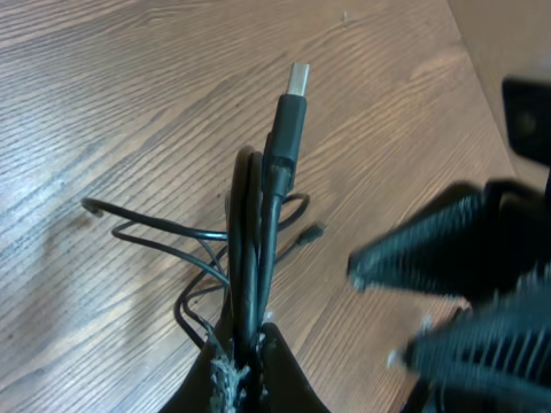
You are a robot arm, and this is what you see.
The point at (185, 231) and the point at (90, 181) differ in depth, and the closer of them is the point at (90, 181).
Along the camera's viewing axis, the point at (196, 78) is 384 mm out.
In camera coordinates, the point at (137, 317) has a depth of 315 mm.
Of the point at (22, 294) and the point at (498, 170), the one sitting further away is the point at (498, 170).
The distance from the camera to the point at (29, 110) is 283 mm.
